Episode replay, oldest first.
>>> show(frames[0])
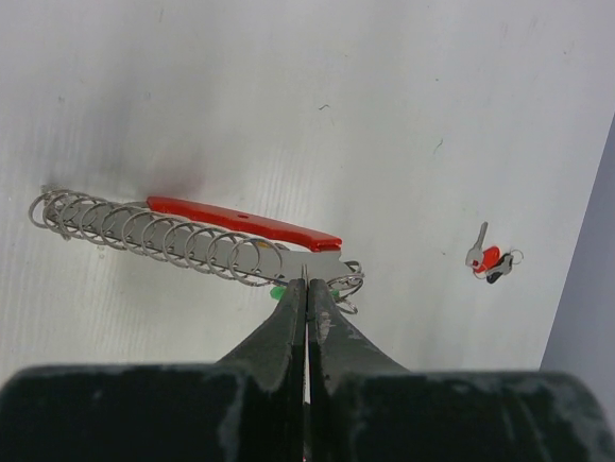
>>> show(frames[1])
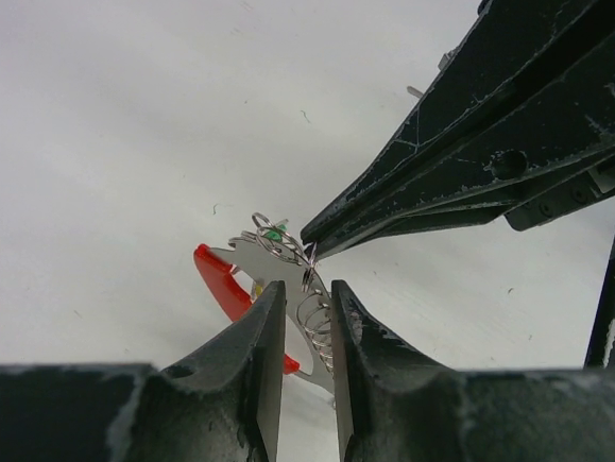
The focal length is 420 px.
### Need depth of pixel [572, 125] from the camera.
Maybe 9 cm.

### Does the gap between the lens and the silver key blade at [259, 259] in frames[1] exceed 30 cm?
No.

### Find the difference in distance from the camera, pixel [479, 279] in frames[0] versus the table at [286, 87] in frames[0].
Close to 19 cm.

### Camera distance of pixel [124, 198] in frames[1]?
It's roughly 33 cm from the lens.

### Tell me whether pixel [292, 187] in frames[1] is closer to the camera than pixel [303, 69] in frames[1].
Yes.

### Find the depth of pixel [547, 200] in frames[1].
Depth: 14 cm.

